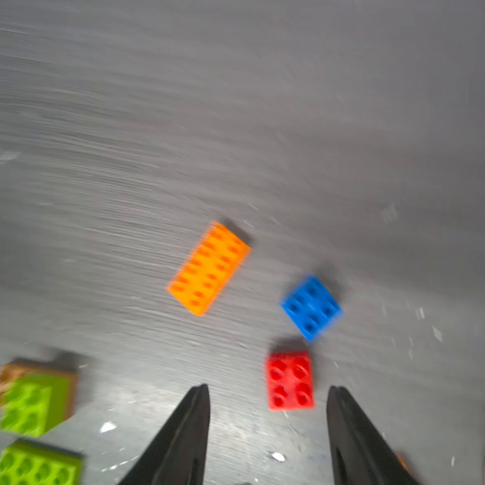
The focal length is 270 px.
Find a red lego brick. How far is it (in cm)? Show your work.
Pixel: (288, 367)
Opposite edges: (266, 383), (312, 379)
Apparent size = √((312 - 266)² + (383 - 379)²) = 46 px
Real size ≈ 3.1 cm
Depth = focal length · real size / apparent size = 270 · 3.1 / 46 = 18.2 cm
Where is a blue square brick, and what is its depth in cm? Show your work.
Pixel: (309, 305)
Opposite edges: (295, 288), (327, 326)
Apparent size = √((327 - 295)² + (326 - 288)²) = 50 px
Real size ≈ 3.2 cm
Depth = focal length · real size / apparent size = 270 · 3.2 / 50 = 17.3 cm
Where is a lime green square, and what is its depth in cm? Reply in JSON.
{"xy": [34, 399], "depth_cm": 19.6}
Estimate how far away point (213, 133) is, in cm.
22.9
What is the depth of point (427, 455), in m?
0.187
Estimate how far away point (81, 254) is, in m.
0.235
